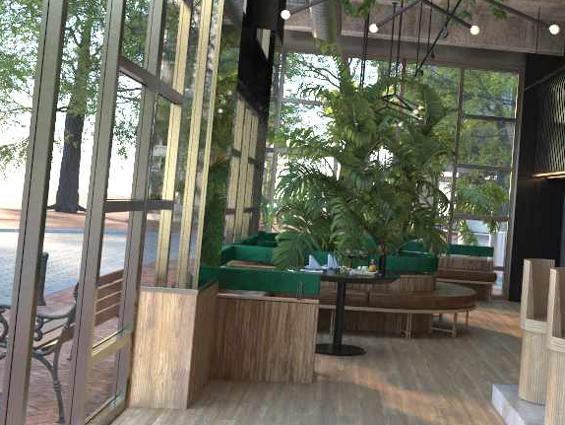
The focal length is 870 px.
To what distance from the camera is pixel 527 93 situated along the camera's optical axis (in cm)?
1369

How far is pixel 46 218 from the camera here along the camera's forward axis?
428 cm

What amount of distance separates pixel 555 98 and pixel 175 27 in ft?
26.7

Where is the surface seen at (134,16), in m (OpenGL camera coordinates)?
(-0.89, 1.19, -5.46)

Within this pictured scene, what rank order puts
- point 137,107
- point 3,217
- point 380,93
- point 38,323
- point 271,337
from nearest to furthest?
point 3,217 → point 38,323 → point 137,107 → point 271,337 → point 380,93

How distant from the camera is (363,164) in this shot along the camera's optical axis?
10890mm

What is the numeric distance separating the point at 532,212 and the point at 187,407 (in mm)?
9029

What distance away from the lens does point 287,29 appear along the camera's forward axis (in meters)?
13.5

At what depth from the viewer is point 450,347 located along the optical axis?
897 cm

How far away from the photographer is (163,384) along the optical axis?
6016 mm

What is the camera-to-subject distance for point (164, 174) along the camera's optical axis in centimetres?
600

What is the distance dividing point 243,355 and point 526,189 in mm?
8050

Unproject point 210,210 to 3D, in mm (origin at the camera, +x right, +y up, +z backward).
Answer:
(-488, 18, -6235)

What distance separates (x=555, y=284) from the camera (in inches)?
204

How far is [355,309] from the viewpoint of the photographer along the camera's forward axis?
30.6 ft

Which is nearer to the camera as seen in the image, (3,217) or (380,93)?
(3,217)

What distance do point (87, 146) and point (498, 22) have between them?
381 inches

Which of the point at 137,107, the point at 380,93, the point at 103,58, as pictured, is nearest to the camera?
the point at 103,58

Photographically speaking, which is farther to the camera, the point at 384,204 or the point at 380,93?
the point at 380,93

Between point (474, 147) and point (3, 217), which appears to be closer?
point (3, 217)

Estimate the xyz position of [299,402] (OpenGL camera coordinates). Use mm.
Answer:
(134, -1332, -6313)

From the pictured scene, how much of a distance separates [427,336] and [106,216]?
522 cm

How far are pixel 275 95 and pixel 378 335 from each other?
3.12m
